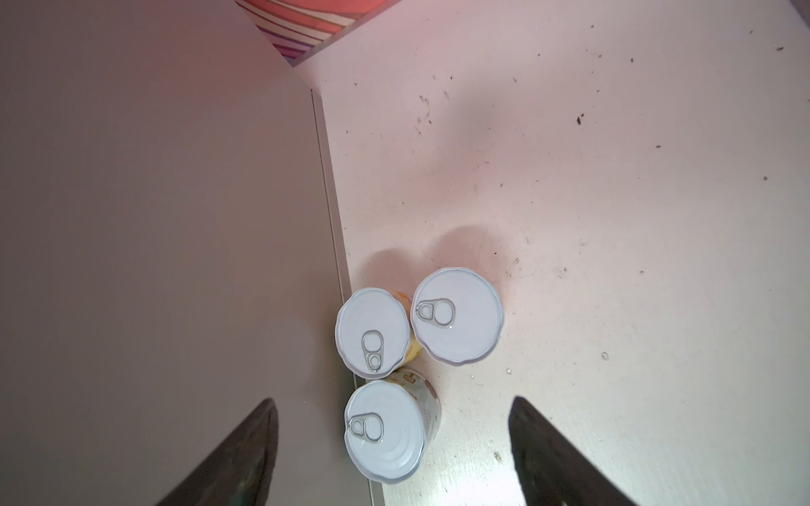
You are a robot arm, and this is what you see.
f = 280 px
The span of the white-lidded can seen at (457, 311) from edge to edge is seven centimetres.
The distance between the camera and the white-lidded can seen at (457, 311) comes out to twenty-three centimetres.
